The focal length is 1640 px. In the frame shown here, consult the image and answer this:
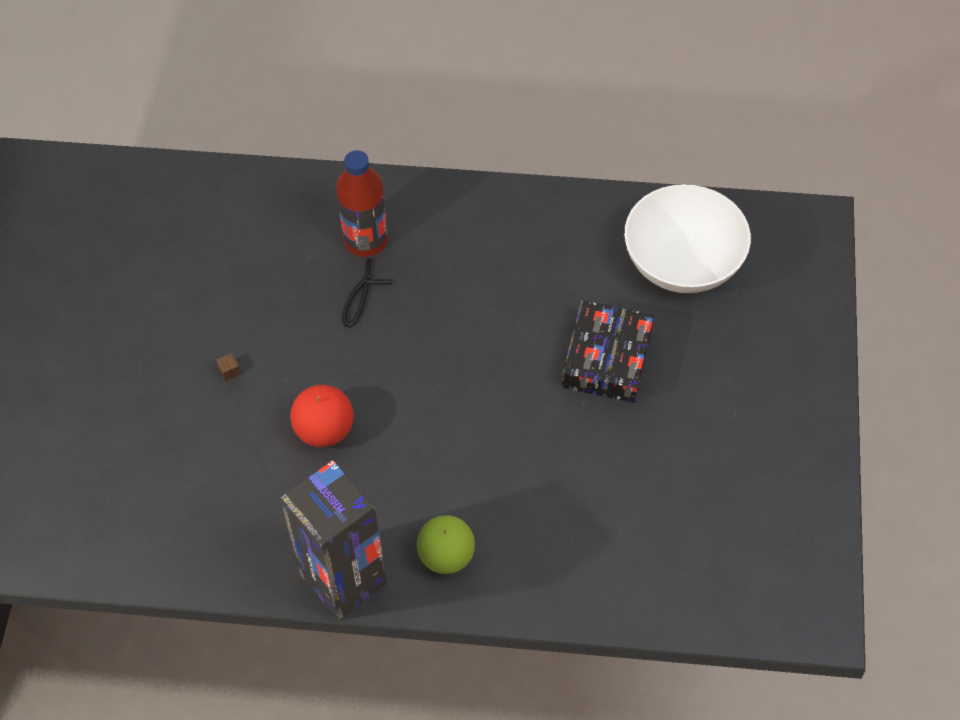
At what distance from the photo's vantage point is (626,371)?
2.02 metres

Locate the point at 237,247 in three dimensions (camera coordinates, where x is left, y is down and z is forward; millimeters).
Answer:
(321, -149, 2167)

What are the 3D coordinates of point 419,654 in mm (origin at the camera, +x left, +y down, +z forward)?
(100, 484, 2691)

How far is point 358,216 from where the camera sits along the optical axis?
2080 millimetres

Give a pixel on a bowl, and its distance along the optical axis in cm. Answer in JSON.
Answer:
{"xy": [687, 238], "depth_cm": 215.9}

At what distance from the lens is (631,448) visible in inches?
78.83

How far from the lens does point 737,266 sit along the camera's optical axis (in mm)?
2067

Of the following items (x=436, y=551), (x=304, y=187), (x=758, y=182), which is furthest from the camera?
(x=758, y=182)

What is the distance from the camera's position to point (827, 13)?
11.201 ft

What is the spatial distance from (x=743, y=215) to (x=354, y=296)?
513mm

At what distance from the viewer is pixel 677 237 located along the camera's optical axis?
2.16 metres

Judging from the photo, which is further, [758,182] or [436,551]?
[758,182]

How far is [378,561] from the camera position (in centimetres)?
184.9

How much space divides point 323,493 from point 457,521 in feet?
0.68

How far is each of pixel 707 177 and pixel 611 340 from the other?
1235mm

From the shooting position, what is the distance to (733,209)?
212.0 centimetres

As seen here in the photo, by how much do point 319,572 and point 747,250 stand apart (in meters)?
0.69

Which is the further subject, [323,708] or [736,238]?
[323,708]
